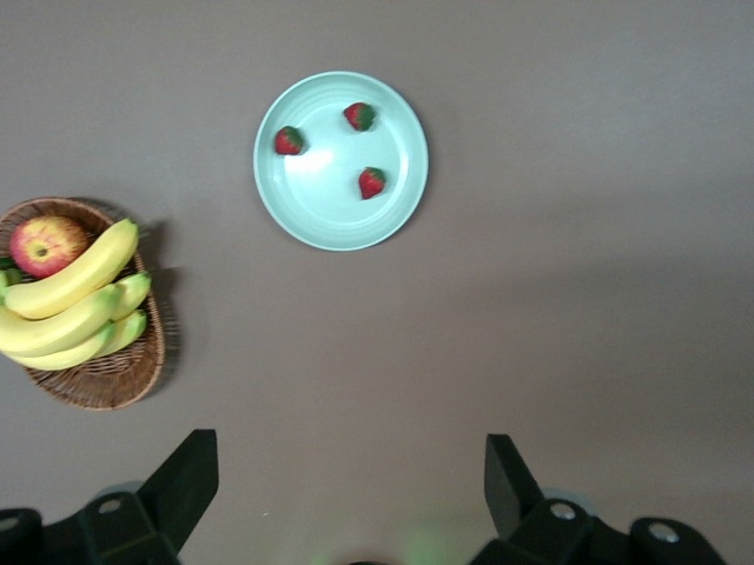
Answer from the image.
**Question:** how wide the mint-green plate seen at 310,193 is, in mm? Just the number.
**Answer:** 200

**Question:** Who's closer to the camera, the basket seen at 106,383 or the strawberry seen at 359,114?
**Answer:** strawberry

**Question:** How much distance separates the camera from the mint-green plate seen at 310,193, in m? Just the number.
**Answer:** 0.550

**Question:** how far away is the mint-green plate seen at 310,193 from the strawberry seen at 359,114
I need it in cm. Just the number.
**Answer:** 11.1

